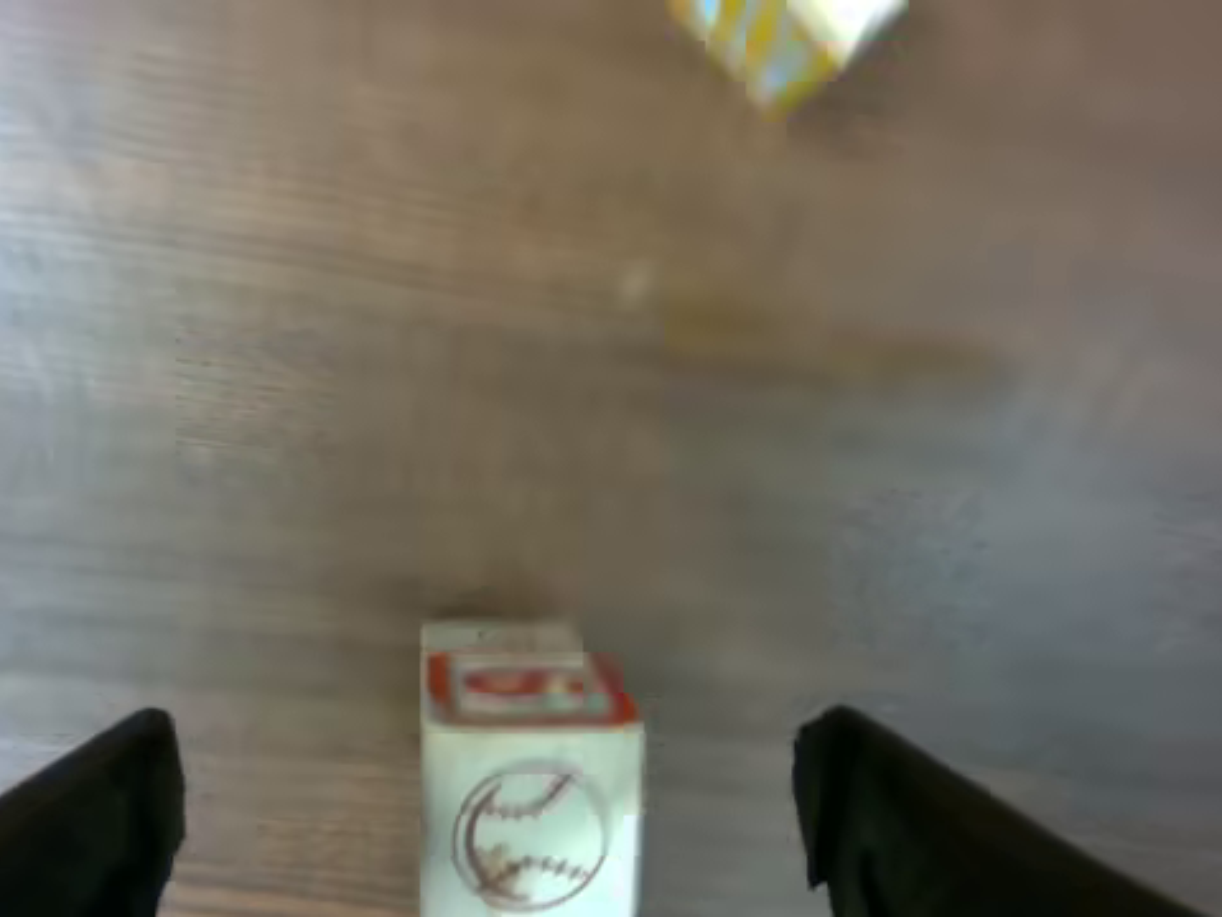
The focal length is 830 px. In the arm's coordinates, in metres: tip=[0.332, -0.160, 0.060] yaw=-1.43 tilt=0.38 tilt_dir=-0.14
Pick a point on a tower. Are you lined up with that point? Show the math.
Tower: at (528, 788)
Going straight down, the gripper lands at: (485, 709)
Error right in the image ≈ 0.006 m
Error up in the image ≈ -0.009 m
Image right, in the arm's axes = (cos(yaw), sin(yaw)) = (cos(-1.43), sin(-1.43)) = (0.140, -0.990)
Image up, in the arm's axes = (-sin(yaw), cos(yaw)) = (0.990, 0.140)
Move = error right · image right + error up · image up = 0.006 · (0.140, -0.990) + (-0.009) · (0.990, 0.140) = (-0.008, -0.007) m
Target = tip + move = (0.332, -0.160) + (-0.008, -0.007) = (0.324, -0.167) m
Length of the move = √((-0.008)² + (-0.007)²) = 0.011 m
Lined up (within 0.02 m)? 0.011 < 0.02, so yes
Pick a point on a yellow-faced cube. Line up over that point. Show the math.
Yellow-faced cube: at (782, 39)
Going straight down, the gripper lands at: (485, 709)
Error right in the image ≈ 0.054 m
Error up in the image ≈ 0.101 m
Image right, in the arm's axes = (cos(yaw), sin(yaw)) = (cos(-1.43), sin(-1.43)) = (0.140, -0.990)
Image up, in the arm's axes = (-sin(yaw), cos(yaw)) = (0.990, 0.140)
Move = error right · image right + error up · image up = 0.054 · (0.140, -0.990) + 0.101 · (0.990, 0.140) = (0.108, -0.039) m
Target = tip + move = (0.332, -0.160) + (0.108, -0.039) = (0.440, -0.199) m
Length of the move = √(0.108² + (-0.039)²) = 0.115 m
Lined up before moving (within 0.02 m)? 0.115 ≥ 0.02, so no
